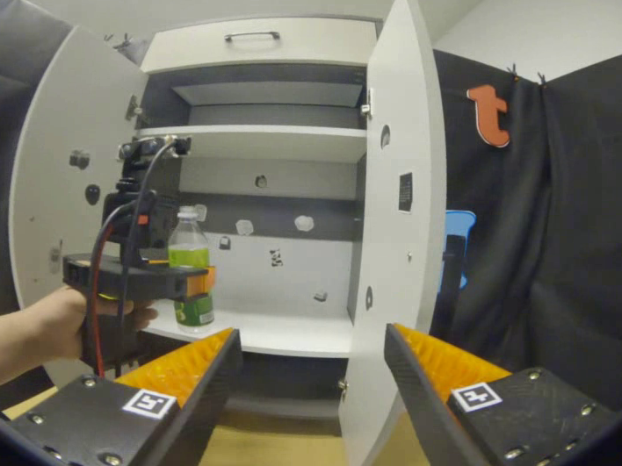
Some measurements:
- Tell me if the spot at pixel column 243, row 383 is farther away than the handle @ column 253, row 34.
- yes
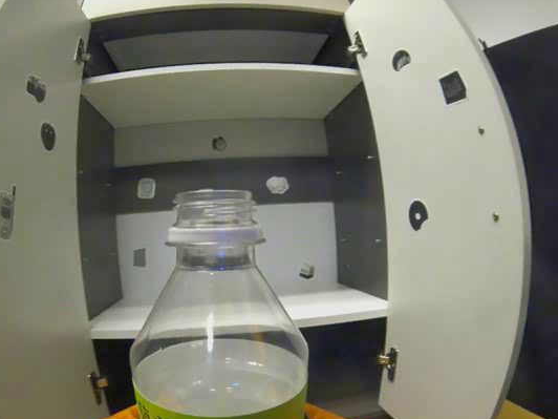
- Tell me if the spot at pixel column 28, row 397 is farther away than the cabinet shelves @ column 226, row 87.
- no
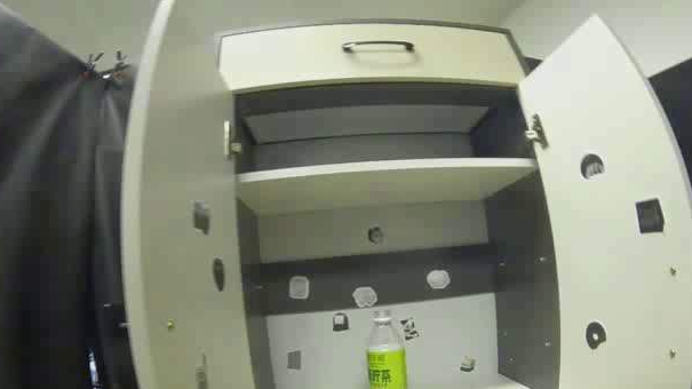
- Tell me if the bottle @ column 388, row 371 is farther away than the spot at pixel column 588, row 246.
- yes
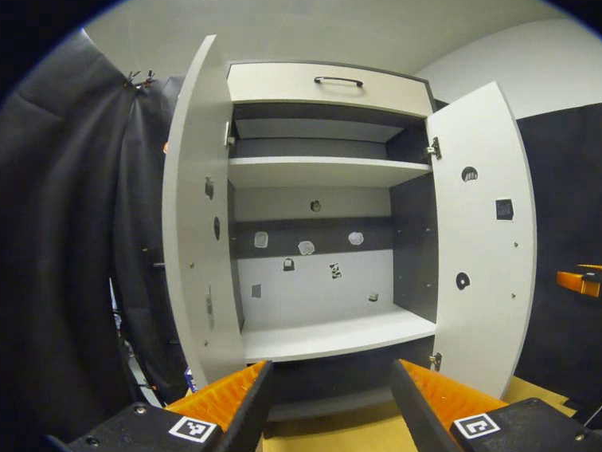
- Tell me if the spot at pixel column 519, row 227 is farther away than the spot at pixel column 160, row 112.
- no
